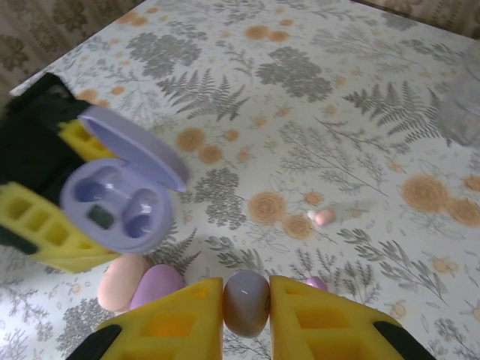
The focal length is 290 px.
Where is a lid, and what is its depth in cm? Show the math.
Position in the image: (170, 172)
Opposite edges: (88, 108), (185, 186)
Span in pixels = √((185 - 88)² + (186 - 108)²) = 124 px
Physical span ≈ 5.7 cm
Distance = focal length · physical span / span in pixels = 290 · 5.7 / 124 = 13.3 cm
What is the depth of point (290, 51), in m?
0.46
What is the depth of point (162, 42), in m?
0.53
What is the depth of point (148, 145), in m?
0.12
